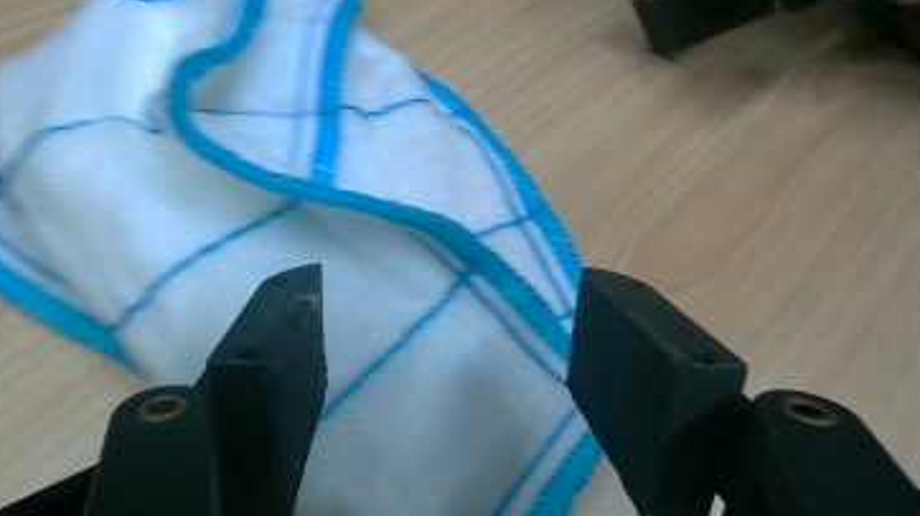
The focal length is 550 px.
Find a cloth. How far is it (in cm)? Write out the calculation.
Pixel: (217, 146)
Edge pixels: (46, 38), (591, 468)
Span in pixels = sqrt((591 - 46)**2 + (468 - 38)**2) = 694 px
Real span ~ 17.4 cm
Depth = focal length * real span / span in pixels = 550 * 17.4 / 694 = 13.8 cm
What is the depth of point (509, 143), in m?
0.177
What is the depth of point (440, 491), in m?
0.119
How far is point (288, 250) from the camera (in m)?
0.133
